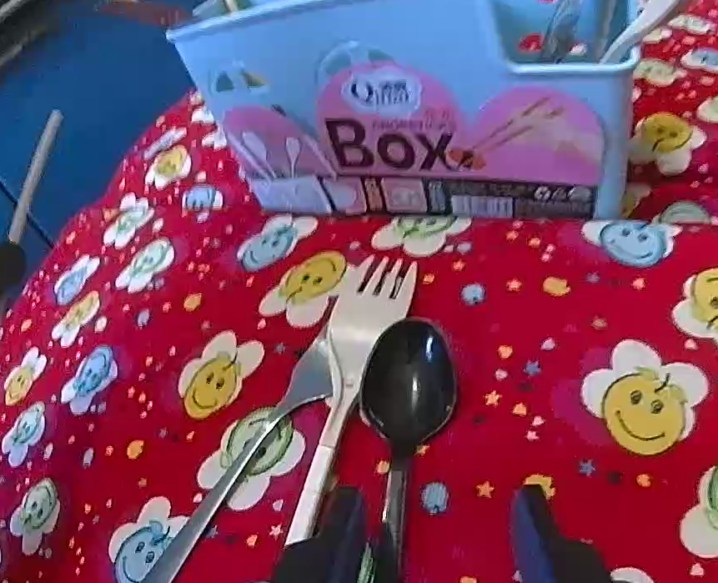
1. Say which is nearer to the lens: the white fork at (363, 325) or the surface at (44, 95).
white fork at (363, 325)
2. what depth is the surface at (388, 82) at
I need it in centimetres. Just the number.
17.8
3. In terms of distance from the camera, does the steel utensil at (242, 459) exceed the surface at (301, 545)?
yes
